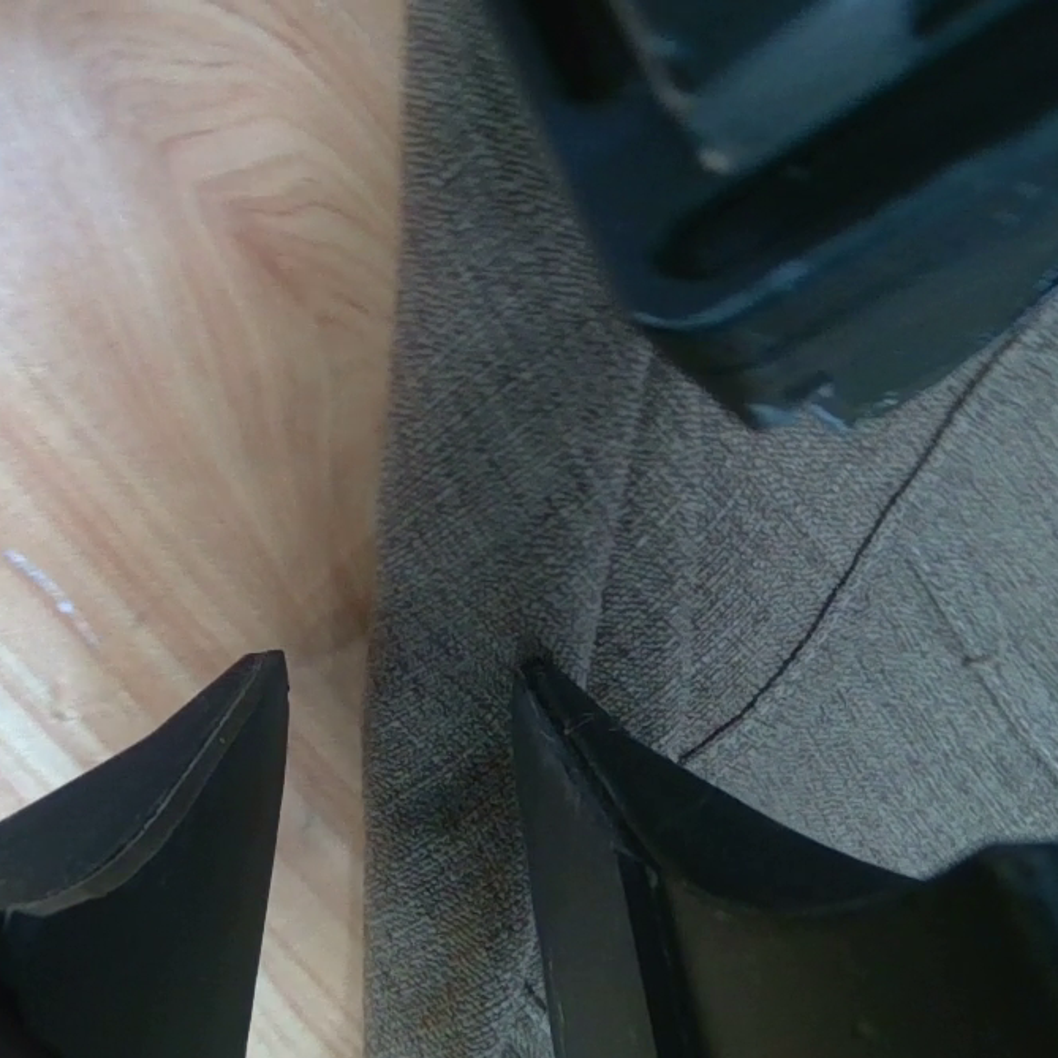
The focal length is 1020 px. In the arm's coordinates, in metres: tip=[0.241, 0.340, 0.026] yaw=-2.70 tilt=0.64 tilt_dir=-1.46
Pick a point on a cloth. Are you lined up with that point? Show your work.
Cloth: pixel (1027, 614)
Spot straight below the gripper: (388, 659)
Gap right in the picture ≈ 0.115 m
Gap up in the picture ≈ -0.001 m
Picture right, in the arm's axes = (cos(yaw), sin(yaw)) = (cos(-2.70), sin(-2.70)) = (-0.904, -0.427)
Picture up, in the arm's axes = (-sin(yaw), cos(yaw)) = (0.427, -0.904)
Move = gap right × picture right + gap up × picture up = 0.115 × (-0.904, -0.427) + (-0.001) × (0.427, -0.904) = (-0.104, -0.048) m
Target = tip + move = (0.241, 0.340) + (-0.104, -0.048) = (0.137, 0.292) m
Length of the move = √((-0.104)² + (-0.048)²) = 0.115 m
Lined up (within 0.02 m)? 0.115 ≥ 0.02, so no
